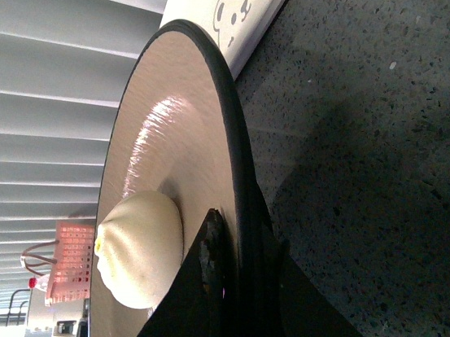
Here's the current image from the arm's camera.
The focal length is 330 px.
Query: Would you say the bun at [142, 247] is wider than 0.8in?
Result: yes
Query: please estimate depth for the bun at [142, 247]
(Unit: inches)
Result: Maybe 6in.
